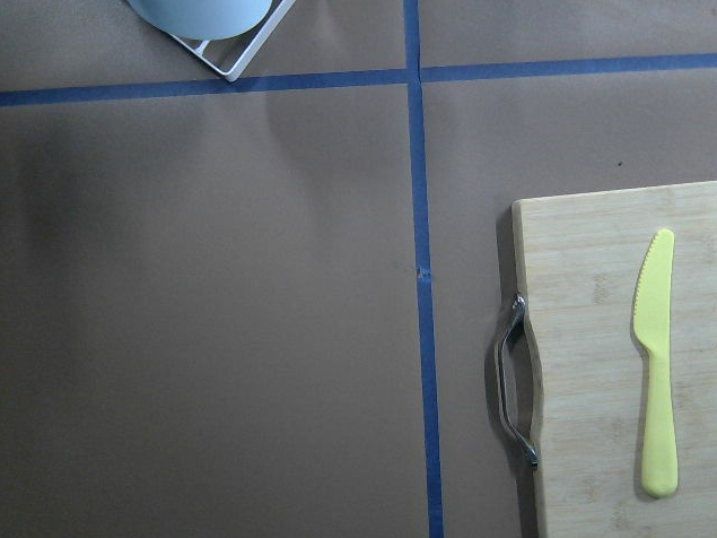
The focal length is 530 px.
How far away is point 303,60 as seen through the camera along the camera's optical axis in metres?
0.359

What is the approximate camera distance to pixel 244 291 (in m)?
0.360

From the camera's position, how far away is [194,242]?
360mm

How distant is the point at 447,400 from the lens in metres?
0.360

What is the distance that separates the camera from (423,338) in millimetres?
361

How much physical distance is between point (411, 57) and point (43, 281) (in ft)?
0.967

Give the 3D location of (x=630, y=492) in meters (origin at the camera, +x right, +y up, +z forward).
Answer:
(0.181, -0.149, 0.347)

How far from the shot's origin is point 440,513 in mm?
361

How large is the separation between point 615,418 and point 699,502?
8.1 cm

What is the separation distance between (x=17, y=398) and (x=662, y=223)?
1.480 feet

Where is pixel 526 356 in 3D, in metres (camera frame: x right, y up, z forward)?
(0.115, -0.060, 0.360)

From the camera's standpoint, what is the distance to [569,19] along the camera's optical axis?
1.175ft

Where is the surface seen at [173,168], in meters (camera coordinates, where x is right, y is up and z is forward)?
(-0.126, 0.068, 0.359)

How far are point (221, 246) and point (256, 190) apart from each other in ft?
0.149

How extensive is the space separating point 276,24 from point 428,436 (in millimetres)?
300

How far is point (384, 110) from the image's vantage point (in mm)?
359

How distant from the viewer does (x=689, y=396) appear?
0.347 meters

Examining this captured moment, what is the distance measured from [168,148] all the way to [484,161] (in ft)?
0.708
